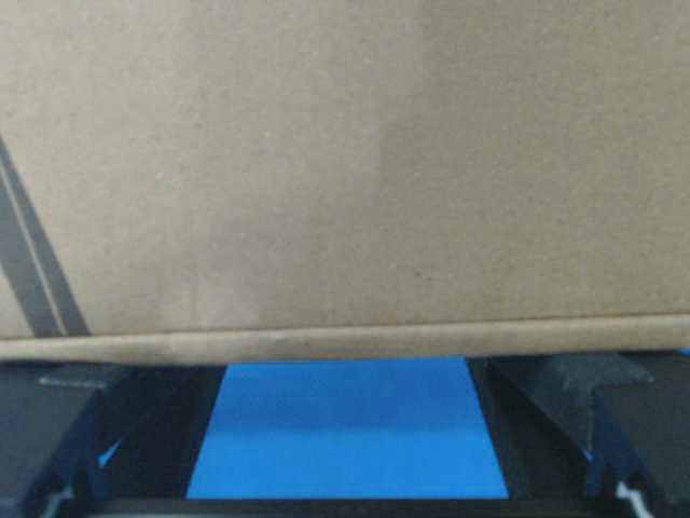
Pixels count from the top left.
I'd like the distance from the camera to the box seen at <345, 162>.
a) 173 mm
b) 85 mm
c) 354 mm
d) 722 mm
b) 85 mm
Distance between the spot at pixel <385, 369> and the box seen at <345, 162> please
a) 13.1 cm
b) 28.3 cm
a) 13.1 cm
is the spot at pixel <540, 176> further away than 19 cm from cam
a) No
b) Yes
a) No
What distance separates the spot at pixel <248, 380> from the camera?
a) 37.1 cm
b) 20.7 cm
b) 20.7 cm
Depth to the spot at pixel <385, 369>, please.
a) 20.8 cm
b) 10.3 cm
a) 20.8 cm
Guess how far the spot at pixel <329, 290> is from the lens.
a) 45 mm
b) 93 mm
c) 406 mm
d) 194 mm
b) 93 mm
